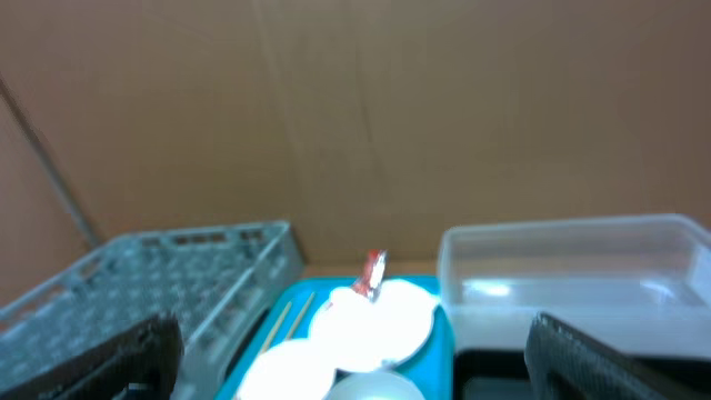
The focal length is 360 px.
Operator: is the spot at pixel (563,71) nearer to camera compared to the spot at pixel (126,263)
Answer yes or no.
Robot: yes
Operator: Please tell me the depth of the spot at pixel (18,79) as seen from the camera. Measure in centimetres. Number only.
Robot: 79.3
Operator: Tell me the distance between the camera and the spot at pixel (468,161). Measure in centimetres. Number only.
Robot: 59.6
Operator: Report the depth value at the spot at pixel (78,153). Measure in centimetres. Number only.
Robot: 84.4
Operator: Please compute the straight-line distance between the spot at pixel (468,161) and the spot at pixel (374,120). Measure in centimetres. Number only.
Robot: 16.9
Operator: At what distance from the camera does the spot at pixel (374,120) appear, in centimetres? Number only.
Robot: 60.7
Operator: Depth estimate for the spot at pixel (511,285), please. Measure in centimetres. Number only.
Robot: 55.6
